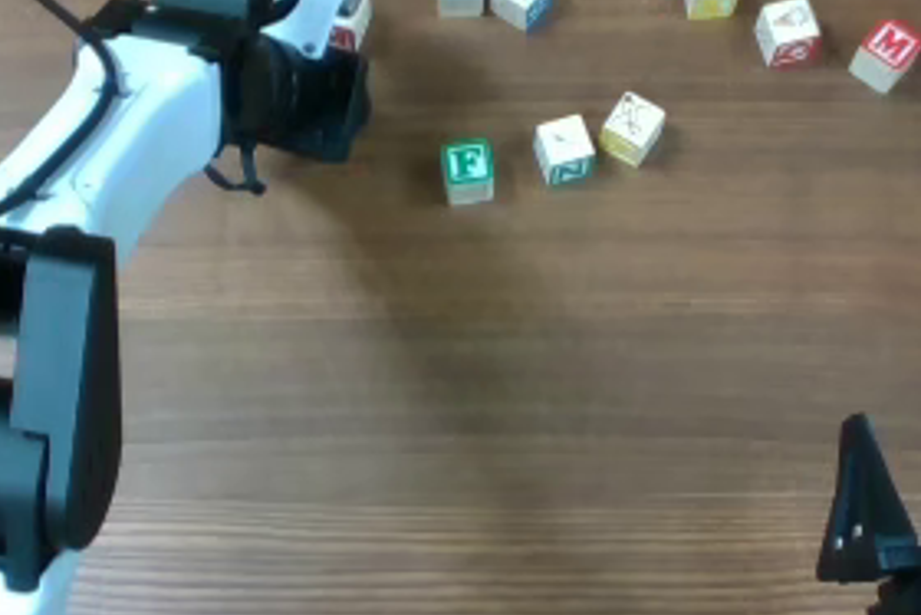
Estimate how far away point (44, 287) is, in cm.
54.1
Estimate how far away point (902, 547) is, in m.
0.673
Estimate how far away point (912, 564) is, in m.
0.679
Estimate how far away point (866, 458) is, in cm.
70.6
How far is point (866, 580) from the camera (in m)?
0.701
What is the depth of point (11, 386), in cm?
57.9
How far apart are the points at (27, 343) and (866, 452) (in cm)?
39.1
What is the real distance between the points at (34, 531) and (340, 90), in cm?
40.4
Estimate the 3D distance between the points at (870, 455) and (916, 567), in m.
0.058
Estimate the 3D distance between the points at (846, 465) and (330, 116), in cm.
36.3
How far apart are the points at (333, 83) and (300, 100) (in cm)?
2.9
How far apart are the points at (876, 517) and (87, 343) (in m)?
0.362
